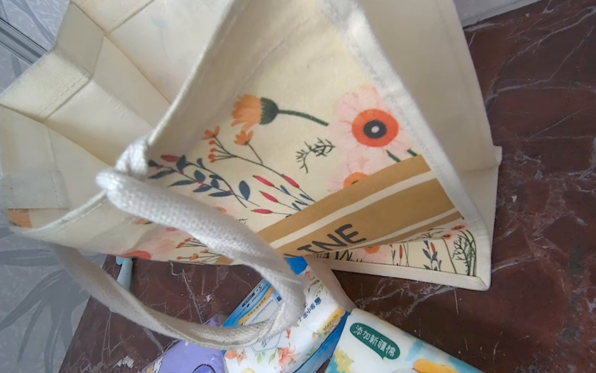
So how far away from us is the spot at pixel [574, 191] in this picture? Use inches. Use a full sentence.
The spot at pixel [574, 191] lies at roughly 10.5 inches from the camera.
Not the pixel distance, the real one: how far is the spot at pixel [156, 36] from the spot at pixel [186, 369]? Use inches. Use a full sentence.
The Euclidean distance from the spot at pixel [156, 36] to the spot at pixel [186, 369] measures 12.9 inches.
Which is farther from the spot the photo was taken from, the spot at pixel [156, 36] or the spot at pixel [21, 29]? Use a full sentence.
In terms of distance to the camera, between the spot at pixel [156, 36] and the spot at pixel [21, 29] the larger belongs to the spot at pixel [21, 29].
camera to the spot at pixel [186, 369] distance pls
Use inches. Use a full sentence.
From the viewpoint of this photo, the spot at pixel [186, 369] is 13.8 inches away.
